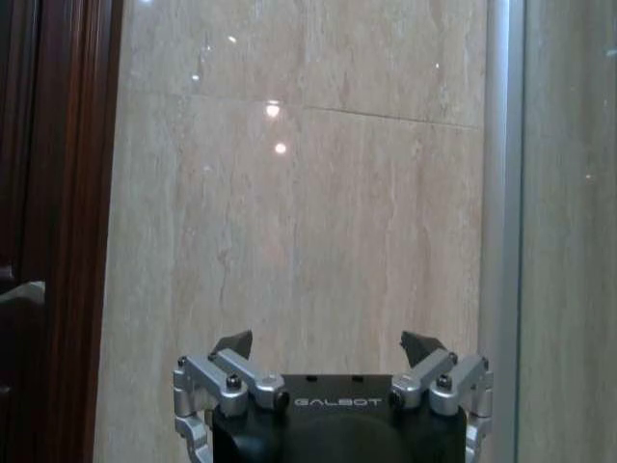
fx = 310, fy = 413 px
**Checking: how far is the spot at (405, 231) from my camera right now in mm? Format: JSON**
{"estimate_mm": 437}

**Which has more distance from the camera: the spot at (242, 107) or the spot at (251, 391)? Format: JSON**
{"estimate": "spot at (242, 107)"}

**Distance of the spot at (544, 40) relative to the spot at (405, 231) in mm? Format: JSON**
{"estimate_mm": 270}

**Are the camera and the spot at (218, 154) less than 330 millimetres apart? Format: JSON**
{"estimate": false}

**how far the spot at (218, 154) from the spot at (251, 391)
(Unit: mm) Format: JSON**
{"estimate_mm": 337}

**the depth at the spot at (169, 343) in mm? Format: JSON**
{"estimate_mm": 416}

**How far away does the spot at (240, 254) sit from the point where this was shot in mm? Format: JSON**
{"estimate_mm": 424}

